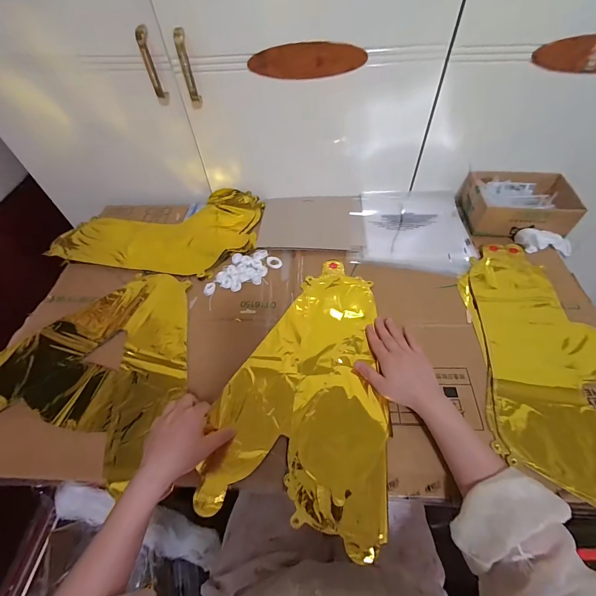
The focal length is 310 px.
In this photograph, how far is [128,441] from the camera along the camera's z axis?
0.430 m

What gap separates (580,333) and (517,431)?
8.35 inches

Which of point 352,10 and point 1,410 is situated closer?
point 1,410

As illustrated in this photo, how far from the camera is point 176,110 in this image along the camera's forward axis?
23.44 inches

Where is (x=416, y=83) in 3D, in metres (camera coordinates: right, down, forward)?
(0.213, -0.387, 0.564)

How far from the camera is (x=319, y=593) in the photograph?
38.2cm

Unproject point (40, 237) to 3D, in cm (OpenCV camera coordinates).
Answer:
(-70.1, -16.5, 85.1)

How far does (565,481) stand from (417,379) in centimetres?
21.1

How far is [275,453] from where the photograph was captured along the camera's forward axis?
1.395ft

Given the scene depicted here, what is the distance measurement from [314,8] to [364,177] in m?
0.315

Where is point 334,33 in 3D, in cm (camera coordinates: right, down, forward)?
(6.6, -48.1, 56.9)

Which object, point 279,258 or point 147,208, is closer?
point 279,258

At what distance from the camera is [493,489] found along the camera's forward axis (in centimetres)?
35.4

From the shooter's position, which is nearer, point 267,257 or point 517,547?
point 517,547

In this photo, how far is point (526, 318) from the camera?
1.744ft

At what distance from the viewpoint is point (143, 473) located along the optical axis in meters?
0.342

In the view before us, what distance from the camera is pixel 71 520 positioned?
0.709 m

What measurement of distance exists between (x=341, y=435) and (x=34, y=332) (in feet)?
1.778

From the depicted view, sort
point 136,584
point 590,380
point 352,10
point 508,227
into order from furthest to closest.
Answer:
point 136,584 → point 508,227 → point 352,10 → point 590,380

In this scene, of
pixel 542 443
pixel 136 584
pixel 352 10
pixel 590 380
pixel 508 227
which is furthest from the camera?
pixel 136 584

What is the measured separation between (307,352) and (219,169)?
1.457 feet

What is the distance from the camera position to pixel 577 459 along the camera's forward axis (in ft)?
1.334

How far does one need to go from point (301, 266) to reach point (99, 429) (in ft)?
1.359
